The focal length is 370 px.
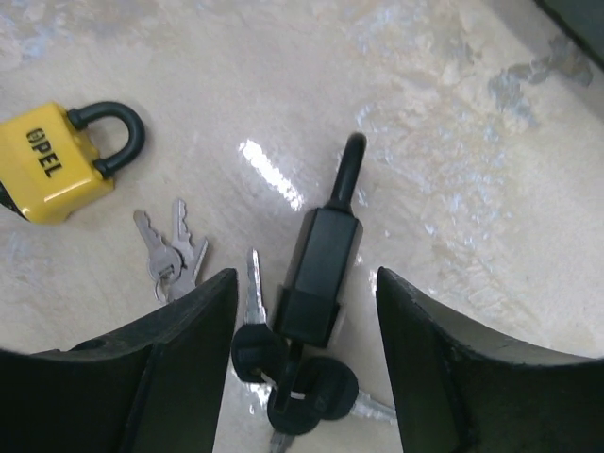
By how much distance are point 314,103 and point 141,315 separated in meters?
0.14

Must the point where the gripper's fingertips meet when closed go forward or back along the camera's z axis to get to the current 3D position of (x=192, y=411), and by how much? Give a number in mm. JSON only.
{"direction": "back", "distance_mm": 58}

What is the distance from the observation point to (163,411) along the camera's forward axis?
0.07 meters

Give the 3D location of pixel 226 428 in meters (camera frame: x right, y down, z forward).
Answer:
(-0.040, 0.095, 0.177)

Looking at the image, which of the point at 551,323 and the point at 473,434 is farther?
the point at 551,323

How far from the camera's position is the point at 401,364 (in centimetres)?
10.6

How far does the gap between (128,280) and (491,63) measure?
0.21 metres

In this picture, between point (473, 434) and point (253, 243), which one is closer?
point (473, 434)

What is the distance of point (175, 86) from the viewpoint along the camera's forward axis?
0.625 ft

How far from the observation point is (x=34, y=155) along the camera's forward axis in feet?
0.52

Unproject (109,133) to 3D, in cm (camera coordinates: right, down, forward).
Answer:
(-10.2, -5.0, 18.7)

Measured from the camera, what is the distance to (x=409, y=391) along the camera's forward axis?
98 mm

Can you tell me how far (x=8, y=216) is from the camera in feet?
0.61

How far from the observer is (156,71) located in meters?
0.19

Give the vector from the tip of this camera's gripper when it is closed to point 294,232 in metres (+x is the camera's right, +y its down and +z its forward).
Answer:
(-0.006, -0.018, 0.035)

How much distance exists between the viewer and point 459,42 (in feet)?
0.63

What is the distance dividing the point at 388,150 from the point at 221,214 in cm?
9.0

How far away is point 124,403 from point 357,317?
0.13m

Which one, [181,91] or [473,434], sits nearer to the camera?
[473,434]

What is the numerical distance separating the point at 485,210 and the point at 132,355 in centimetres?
17.3

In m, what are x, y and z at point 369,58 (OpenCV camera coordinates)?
(0.031, -0.090, 0.192)

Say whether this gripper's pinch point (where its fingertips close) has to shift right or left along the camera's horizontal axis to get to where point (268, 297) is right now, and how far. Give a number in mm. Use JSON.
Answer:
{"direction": "left", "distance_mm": 19}

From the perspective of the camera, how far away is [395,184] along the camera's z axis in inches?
7.34

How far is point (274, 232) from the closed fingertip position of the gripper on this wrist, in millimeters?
42

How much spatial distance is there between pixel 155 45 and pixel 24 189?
0.10 meters
